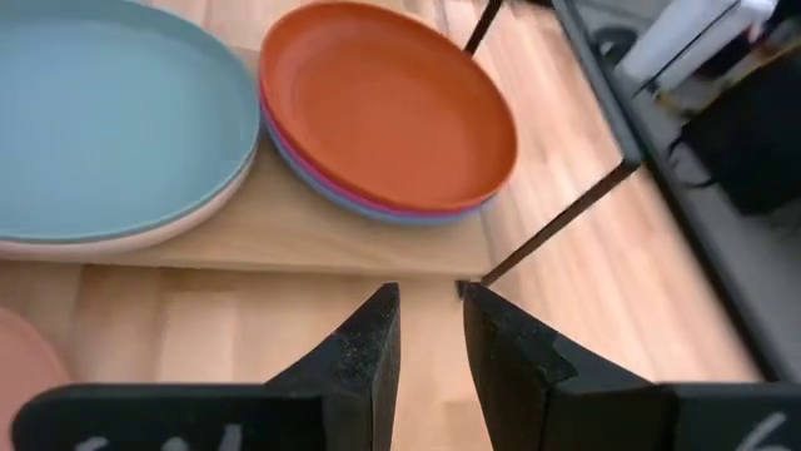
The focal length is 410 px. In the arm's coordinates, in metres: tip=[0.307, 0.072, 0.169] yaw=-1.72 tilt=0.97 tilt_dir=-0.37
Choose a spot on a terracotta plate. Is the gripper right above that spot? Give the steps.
Terracotta plate: pixel (388, 107)
Spot straight below the gripper: (328, 411)
Gap right in the picture ≈ 0.016 m
Gap up in the picture ≈ 0.212 m
Picture right, in the arm's axes = (cos(yaw), sin(yaw)) = (cos(-1.72), sin(-1.72)) = (-0.149, -0.989)
Picture up, in the arm's axes = (-sin(yaw), cos(yaw)) = (0.989, -0.149)
Move = gap right × picture right + gap up × picture up = 0.016 × (-0.149, -0.989) + 0.212 × (0.989, -0.149) = (0.207, -0.047) m
New position = tip + move = (0.307, 0.072) + (0.207, -0.047) = (0.514, 0.025) m
Length of the move = √(0.207² + (-0.047)²) = 0.212 m
Lined up (within 0.02 m)? 0.212 ≥ 0.02, so no
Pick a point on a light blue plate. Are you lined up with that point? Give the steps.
Light blue plate: pixel (129, 98)
Spot straight below the gripper: (328, 411)
Gap right in the picture ≈ -0.162 m
Gap up in the picture ≈ 0.180 m
Picture right, in the arm's axes = (cos(yaw), sin(yaw)) = (cos(-1.72), sin(-1.72)) = (-0.149, -0.989)
Picture up, in the arm's axes = (-sin(yaw), cos(yaw)) = (0.989, -0.149)
Move = gap right × picture right + gap up × picture up = -0.162 × (-0.149, -0.989) + 0.180 × (0.989, -0.149) = (0.202, 0.133) m
New position = tip + move = (0.307, 0.072) + (0.202, 0.133) = (0.509, 0.205) m
Length of the move = √(0.202² + 0.133²) = 0.242 m
Lined up (within 0.02 m)? 0.242 ≥ 0.02, so no
